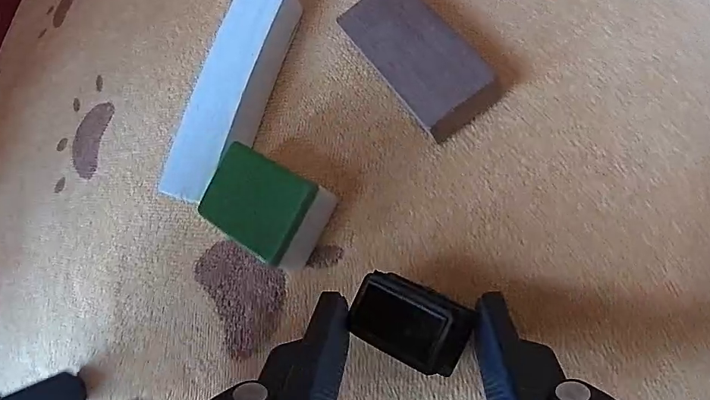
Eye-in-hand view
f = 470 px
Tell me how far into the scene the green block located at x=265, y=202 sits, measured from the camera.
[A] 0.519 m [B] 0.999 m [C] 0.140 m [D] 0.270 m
C
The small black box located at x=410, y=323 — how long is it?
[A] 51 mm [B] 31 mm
B
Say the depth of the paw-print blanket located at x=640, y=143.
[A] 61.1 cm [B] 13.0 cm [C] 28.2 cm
B
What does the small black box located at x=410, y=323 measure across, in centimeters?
2.0 cm.
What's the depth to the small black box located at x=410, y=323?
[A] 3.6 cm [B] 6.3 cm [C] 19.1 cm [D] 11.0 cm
D
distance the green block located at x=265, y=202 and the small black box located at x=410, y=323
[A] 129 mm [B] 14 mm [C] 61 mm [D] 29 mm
C
